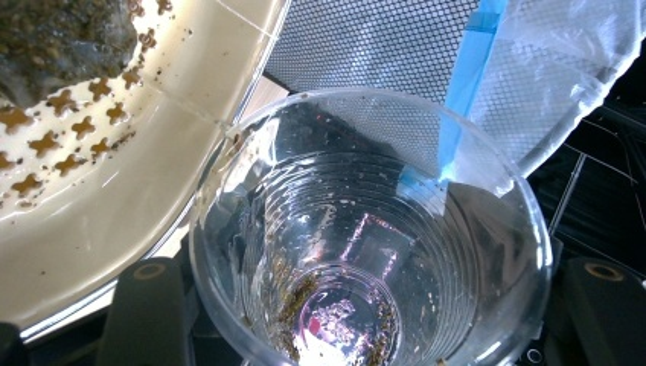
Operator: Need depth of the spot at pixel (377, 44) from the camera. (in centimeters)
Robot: 23.8 centimeters
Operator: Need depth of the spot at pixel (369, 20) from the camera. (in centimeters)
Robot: 22.9 centimeters
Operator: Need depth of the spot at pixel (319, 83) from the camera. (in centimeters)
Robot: 27.8 centimeters
